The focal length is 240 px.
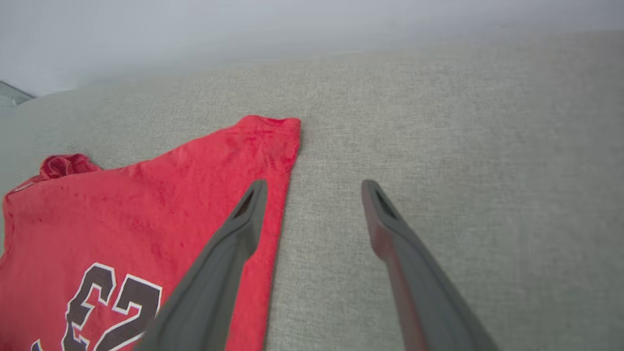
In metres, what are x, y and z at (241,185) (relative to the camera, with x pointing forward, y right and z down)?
(0.204, -0.059, 0.011)

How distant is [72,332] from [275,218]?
20.6 cm

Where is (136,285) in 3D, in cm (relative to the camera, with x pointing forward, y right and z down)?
(19.4, -14.5, 9.4)

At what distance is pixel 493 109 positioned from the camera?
0.18 metres

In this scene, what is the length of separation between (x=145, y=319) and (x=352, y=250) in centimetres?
17.0

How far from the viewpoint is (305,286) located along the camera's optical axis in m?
0.16

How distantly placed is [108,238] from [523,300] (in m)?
0.33

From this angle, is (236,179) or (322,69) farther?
(322,69)

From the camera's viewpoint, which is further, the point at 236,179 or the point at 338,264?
the point at 236,179

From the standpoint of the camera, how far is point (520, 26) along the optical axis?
0.34 m

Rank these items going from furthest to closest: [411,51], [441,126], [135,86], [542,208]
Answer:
1. [135,86]
2. [411,51]
3. [441,126]
4. [542,208]

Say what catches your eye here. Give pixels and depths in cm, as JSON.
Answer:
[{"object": "shirt", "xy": [146, 194], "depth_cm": 22.3}]

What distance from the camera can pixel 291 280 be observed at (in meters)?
0.17

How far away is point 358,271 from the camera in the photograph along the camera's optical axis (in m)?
0.16

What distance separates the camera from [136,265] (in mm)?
201

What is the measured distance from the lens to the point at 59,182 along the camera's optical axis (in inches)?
9.49

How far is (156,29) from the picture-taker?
16.86 inches

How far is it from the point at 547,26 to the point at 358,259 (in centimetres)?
46.0
